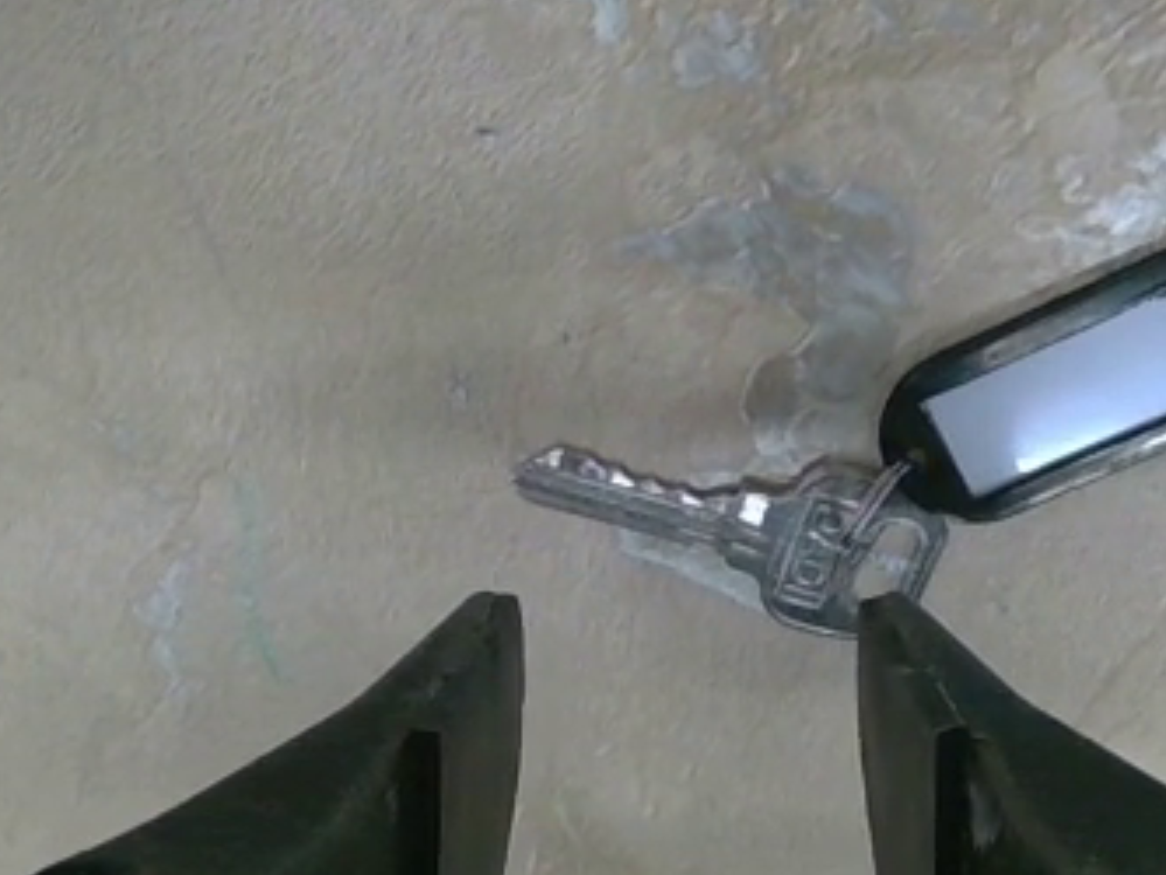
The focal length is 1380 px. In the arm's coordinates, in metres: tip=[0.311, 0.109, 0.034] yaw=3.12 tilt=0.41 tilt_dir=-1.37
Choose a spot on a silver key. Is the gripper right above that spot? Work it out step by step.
Silver key: at (796, 537)
Where the gripper would land: (709, 512)
Gap right in the picture: about 0.011 m
Gap up in the picture: about -0.003 m
Picture right, in the arm's axes = (cos(yaw), sin(yaw)) = (cos(3.12), sin(3.12)) = (-1.000, 0.022)
Picture up, in the arm's axes = (-sin(yaw), cos(yaw)) = (-0.022, -1.000)
Move = gap right * picture right + gap up * picture up = 0.011 * (-1.000, 0.022) + (-0.003) * (-0.022, -1.000) = (-0.011, 0.003) m
New position = tip + move = (0.311, 0.109) + (-0.011, 0.003) = (0.300, 0.112) m
Distance to move = sqrt((-0.011)^2 + 0.003^2) = 0.011 m
Lined up (within 0.02 m)? 0.011 < 0.02, so yes
